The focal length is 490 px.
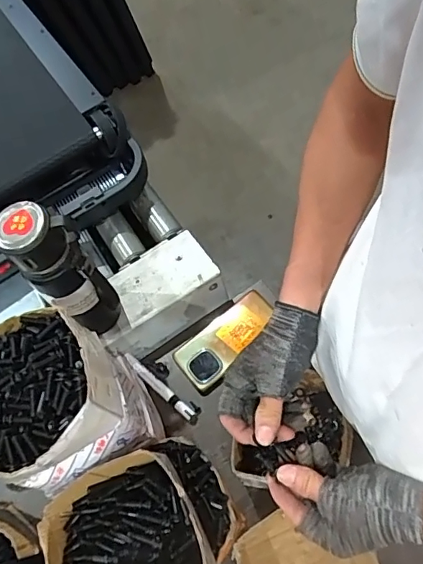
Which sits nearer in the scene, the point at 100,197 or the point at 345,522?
the point at 345,522

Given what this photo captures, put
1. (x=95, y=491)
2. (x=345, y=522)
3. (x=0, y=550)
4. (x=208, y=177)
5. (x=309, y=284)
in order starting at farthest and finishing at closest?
(x=208, y=177)
(x=0, y=550)
(x=95, y=491)
(x=309, y=284)
(x=345, y=522)

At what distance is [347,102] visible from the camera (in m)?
0.442

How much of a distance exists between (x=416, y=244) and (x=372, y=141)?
17.5 cm

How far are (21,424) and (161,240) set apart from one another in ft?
1.275

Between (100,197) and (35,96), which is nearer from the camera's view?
(100,197)

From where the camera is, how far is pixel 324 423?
665 mm

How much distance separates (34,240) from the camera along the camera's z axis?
514 millimetres

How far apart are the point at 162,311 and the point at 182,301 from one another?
3.4 cm

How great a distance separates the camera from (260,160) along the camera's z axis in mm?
1776

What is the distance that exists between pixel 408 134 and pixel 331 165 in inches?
5.96

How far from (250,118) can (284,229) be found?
1.636ft

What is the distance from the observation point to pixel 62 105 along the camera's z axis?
3.881 ft

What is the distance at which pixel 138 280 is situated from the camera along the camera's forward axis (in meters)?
0.747

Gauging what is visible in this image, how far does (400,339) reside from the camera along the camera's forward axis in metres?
0.371

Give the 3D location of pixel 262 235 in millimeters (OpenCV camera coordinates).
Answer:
(170, -157, 1626)

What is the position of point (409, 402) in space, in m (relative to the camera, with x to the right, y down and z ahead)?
(0.155, 0.094, 0.386)

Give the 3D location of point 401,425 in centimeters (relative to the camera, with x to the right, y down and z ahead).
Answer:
(15.6, 11.8, 40.6)

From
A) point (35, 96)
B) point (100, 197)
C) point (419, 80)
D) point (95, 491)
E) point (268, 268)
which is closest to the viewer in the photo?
point (419, 80)

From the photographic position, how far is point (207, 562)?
1.577 ft

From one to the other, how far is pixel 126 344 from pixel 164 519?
0.894 feet

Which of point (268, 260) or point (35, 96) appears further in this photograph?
point (268, 260)

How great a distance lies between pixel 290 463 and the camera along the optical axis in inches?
18.68
